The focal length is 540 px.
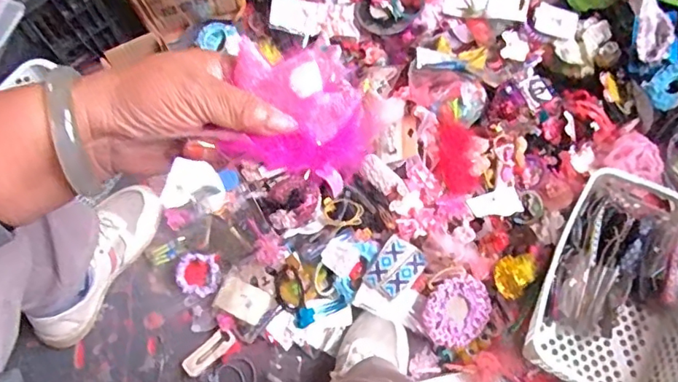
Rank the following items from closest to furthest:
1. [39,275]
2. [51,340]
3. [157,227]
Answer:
[39,275], [51,340], [157,227]

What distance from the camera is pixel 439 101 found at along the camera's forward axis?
77.9 cm

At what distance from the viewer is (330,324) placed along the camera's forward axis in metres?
0.749

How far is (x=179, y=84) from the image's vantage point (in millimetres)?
286

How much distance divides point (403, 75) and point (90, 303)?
53.2cm

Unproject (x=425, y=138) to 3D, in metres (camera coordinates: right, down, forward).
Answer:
(0.120, -0.073, 0.751)

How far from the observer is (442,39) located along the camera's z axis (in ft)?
2.732

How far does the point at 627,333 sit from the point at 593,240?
138 millimetres

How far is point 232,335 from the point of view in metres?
0.750

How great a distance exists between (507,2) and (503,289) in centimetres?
44.2

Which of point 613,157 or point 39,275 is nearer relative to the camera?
point 39,275

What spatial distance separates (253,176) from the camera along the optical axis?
812mm

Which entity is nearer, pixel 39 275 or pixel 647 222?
pixel 39 275

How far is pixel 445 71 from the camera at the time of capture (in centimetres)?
77.3

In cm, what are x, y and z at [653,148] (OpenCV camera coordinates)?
(47.5, -6.4, 81.7)

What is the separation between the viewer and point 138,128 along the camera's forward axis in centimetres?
29.8

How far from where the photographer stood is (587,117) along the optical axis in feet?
2.715

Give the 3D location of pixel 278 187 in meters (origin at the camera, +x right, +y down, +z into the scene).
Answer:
(-0.086, -0.005, 0.764)

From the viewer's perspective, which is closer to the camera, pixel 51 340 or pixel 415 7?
pixel 51 340

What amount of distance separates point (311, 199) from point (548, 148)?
0.384 meters

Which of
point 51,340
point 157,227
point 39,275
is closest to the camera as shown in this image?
point 39,275

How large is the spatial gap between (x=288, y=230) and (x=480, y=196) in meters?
0.275

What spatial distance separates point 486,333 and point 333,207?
0.274 m
